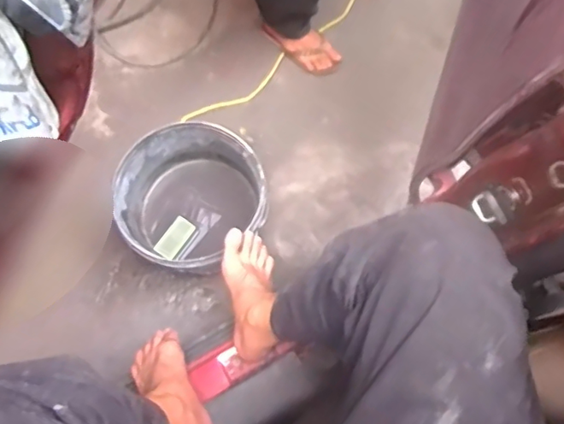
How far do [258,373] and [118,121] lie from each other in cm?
87.1

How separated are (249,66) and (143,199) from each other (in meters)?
0.529

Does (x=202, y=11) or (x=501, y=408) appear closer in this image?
(x=501, y=408)

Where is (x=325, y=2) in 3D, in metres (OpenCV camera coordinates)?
(0.122, -0.595, 1.519)

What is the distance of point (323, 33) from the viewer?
4.874ft

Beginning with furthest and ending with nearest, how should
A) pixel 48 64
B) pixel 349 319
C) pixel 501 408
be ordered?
1. pixel 48 64
2. pixel 349 319
3. pixel 501 408

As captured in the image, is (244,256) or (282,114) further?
(282,114)

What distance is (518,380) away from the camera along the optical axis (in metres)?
0.489

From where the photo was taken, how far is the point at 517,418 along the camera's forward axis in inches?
19.08

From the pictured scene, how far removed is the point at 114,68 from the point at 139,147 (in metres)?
0.436

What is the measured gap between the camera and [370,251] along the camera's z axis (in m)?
0.544

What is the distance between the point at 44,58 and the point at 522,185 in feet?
2.280

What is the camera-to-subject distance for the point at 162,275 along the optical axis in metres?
1.316

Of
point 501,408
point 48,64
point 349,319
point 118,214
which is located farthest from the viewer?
point 118,214

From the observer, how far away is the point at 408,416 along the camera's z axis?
1.613ft

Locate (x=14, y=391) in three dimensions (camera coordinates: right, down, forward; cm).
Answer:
(-22.7, 15.2, 45.4)

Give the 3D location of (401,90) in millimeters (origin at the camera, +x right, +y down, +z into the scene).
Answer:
(321, -327, 1440)

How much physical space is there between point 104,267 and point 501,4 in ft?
3.354

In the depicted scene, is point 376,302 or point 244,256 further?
point 244,256

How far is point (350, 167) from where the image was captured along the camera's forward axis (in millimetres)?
1417

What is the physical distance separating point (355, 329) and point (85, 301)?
91.0 cm

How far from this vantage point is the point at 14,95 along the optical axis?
1.999ft

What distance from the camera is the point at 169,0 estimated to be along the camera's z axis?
4.859 ft
